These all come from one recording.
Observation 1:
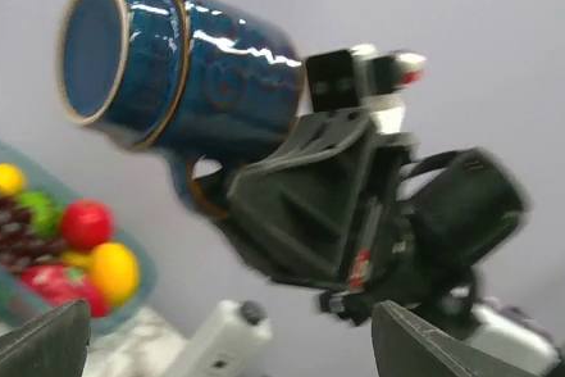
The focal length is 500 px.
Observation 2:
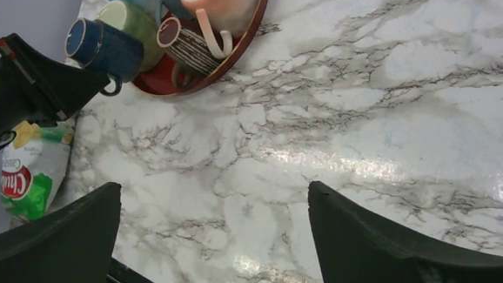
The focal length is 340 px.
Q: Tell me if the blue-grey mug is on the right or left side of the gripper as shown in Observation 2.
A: left
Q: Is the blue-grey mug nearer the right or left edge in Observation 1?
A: left
